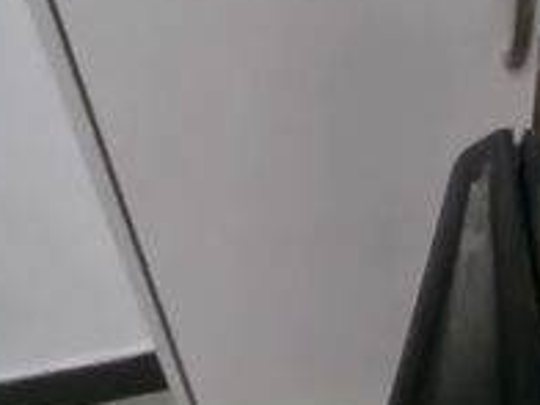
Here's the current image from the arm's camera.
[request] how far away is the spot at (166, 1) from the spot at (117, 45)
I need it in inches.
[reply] 1.2
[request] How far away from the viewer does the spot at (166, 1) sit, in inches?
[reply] 16.3
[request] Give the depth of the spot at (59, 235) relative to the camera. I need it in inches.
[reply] 34.9
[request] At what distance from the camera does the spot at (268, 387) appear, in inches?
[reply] 24.9
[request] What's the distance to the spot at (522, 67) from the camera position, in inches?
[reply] 18.6
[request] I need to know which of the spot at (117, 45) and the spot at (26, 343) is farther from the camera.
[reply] spot at (26, 343)
